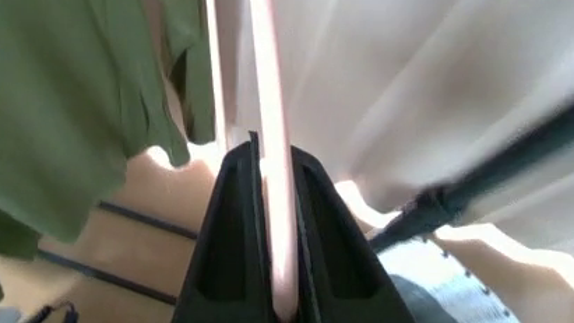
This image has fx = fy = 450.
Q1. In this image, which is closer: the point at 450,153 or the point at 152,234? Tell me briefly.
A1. Closer: the point at 450,153

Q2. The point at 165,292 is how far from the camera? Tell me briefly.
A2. About 986 millimeters from the camera.

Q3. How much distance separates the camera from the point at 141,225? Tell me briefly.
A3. Roughly 1017 millimeters from the viewpoint.

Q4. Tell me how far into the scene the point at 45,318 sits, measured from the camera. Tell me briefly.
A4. 926 millimeters from the camera.

